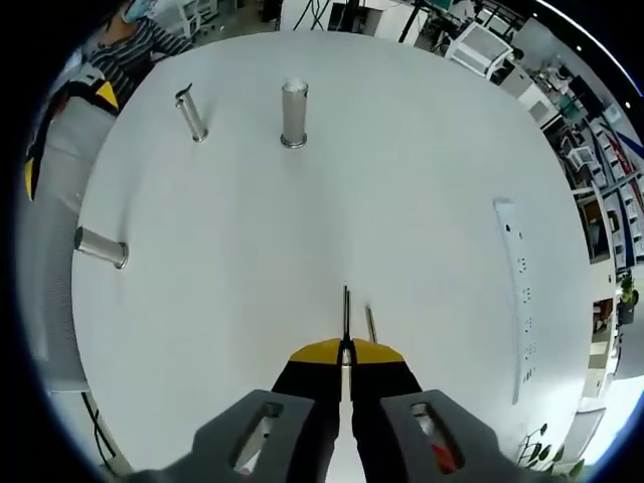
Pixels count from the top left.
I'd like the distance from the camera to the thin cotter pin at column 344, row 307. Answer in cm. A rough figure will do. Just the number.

15

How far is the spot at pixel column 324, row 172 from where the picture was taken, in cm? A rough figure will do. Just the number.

18

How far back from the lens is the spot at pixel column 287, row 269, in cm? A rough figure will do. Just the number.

15

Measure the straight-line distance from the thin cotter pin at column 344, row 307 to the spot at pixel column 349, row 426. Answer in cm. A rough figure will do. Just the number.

10

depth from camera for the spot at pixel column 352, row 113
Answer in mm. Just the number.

203

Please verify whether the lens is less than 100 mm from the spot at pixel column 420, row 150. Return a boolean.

False

